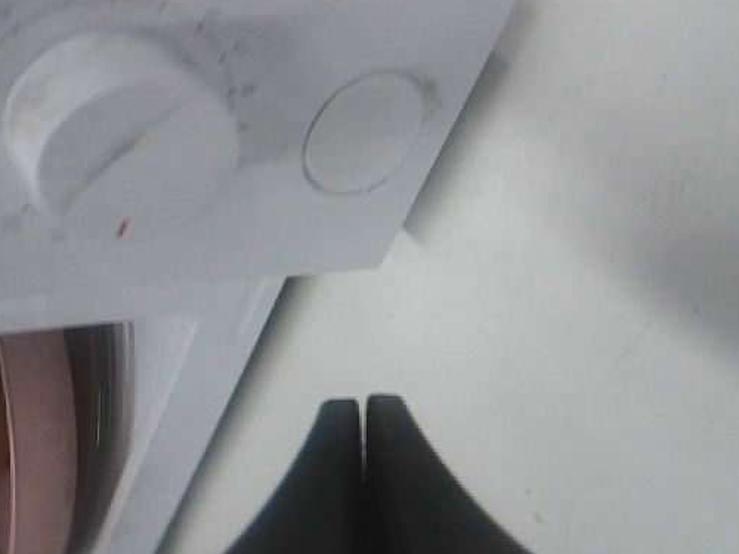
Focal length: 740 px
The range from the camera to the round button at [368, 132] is 6.8 inches.
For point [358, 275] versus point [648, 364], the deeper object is point [358, 275].
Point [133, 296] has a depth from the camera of 6.7 inches.
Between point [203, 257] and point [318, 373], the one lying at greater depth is point [318, 373].
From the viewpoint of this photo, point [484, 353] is 8.2 inches away.
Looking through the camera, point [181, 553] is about 12.7 inches away.
